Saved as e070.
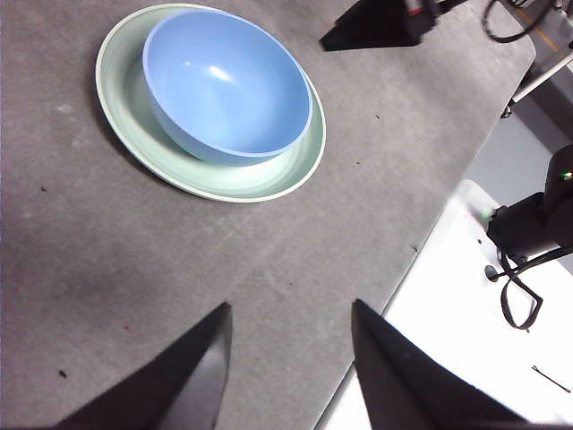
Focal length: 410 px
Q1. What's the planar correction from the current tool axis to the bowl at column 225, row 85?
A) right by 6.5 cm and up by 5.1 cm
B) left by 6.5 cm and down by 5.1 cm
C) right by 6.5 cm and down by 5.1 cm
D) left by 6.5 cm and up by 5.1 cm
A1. D) left by 6.5 cm and up by 5.1 cm

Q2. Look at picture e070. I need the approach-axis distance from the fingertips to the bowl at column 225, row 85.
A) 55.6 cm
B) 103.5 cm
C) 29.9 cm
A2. C) 29.9 cm

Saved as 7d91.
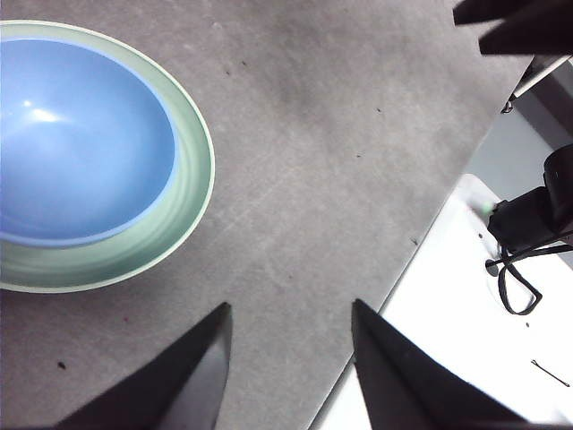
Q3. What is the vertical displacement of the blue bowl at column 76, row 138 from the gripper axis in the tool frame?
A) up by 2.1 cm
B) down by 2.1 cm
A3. A) up by 2.1 cm

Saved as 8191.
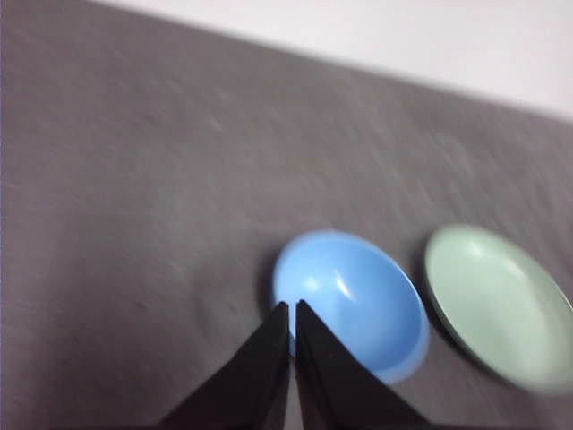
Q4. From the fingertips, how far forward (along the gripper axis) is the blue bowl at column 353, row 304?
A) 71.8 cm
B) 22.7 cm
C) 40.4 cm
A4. B) 22.7 cm

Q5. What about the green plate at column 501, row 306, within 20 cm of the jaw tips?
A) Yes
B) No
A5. B) No

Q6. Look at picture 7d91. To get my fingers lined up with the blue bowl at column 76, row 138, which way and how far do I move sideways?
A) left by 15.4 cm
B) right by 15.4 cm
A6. A) left by 15.4 cm

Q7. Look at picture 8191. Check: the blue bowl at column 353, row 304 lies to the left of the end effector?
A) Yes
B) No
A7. B) No

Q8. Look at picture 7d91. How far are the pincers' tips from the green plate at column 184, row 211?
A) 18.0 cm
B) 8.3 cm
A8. A) 18.0 cm

